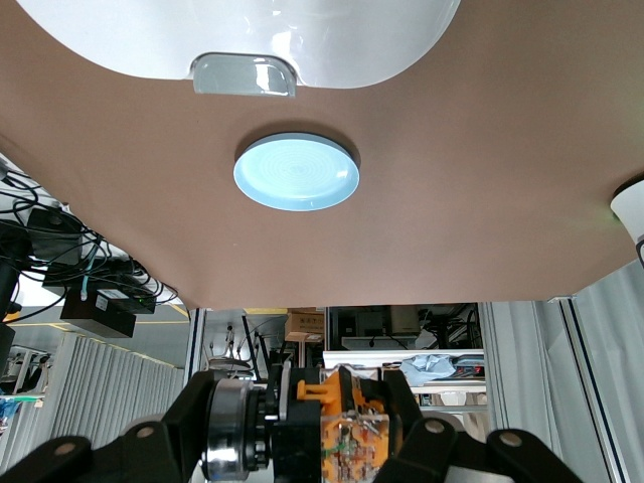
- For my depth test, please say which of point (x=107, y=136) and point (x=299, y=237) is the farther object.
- Point (x=299, y=237)
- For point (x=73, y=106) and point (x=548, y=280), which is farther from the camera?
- Point (x=548, y=280)
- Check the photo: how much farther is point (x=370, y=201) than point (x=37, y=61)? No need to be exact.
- 10 in
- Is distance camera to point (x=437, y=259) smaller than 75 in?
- Yes
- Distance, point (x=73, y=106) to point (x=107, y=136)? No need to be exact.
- 2 in
